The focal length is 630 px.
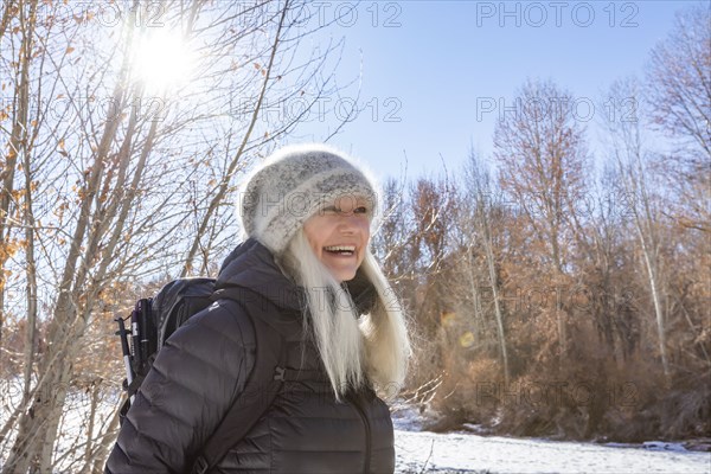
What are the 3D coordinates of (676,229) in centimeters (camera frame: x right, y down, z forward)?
(912, -22, 1788)

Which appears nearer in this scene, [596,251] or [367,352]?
[367,352]

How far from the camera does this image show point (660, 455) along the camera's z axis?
39.9 feet

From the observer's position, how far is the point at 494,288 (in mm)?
19562

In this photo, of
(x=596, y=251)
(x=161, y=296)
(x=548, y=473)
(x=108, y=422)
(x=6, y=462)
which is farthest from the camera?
(x=596, y=251)

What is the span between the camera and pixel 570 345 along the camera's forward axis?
57.2 feet

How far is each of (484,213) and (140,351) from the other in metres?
19.6

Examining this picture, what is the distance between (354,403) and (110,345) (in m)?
3.07

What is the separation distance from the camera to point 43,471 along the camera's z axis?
11.8 feet

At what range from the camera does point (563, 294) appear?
18406 millimetres

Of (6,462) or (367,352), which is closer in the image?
(367,352)

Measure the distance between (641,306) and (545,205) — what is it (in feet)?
16.9

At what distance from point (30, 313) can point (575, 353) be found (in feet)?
51.7

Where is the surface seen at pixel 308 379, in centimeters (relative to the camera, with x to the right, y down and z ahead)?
(-11, 34, 149)

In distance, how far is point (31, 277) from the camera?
11.8 feet

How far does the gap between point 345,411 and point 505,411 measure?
16820mm

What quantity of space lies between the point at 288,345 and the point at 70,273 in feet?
8.74

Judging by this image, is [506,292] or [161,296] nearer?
[161,296]

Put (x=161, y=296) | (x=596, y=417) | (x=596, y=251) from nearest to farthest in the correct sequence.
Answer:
1. (x=161, y=296)
2. (x=596, y=417)
3. (x=596, y=251)

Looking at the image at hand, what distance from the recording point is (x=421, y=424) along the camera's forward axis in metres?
18.7

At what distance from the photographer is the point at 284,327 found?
1481 mm

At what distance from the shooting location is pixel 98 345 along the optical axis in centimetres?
409

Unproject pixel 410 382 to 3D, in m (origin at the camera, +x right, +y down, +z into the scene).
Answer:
(0.48, 1.27, 5.50)
